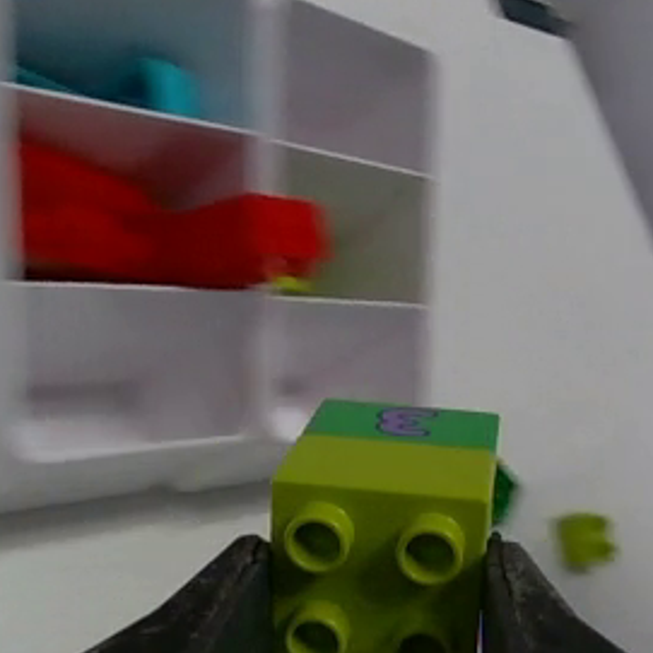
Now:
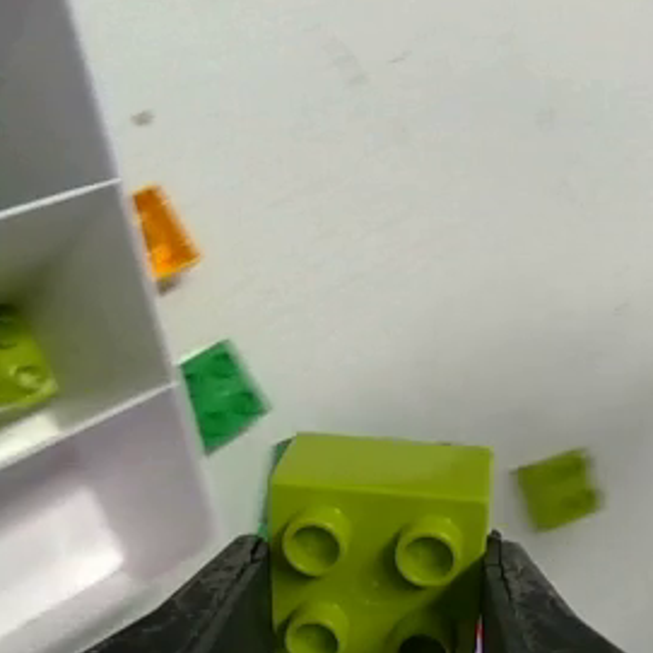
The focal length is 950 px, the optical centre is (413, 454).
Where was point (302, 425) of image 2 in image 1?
hidden
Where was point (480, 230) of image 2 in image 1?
[540, 356]
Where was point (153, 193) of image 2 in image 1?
hidden
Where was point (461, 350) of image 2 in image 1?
[524, 426]
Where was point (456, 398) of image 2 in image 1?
[519, 456]
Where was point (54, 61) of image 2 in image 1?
[409, 109]
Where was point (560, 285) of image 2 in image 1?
[587, 412]
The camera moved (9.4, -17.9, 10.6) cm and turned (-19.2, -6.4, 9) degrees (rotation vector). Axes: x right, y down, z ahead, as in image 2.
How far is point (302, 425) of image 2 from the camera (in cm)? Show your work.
Match in image 1: hidden, so can't triangulate
Estimated depth ≈ 38.6 cm
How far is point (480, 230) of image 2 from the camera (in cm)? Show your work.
Match in image 1: (540, 356)
Lens distortion: small
Corrected for the turn = (540, 356) rotated by (19.2, 6.4, -9) degrees = (623, -27)
Parallax in y = -27 - 230 = -257 px
Pixels from centre = -27 - 454 = -481 px
Depth = (focal length * move down - pixels from centre * move ahead) / parallax = (950 * (-17.9) - (-481) * 10.6) / (-257) = (-17005 - (-5098.6)) / (-257) = -11906.4 / (-257) = 46.3 cm
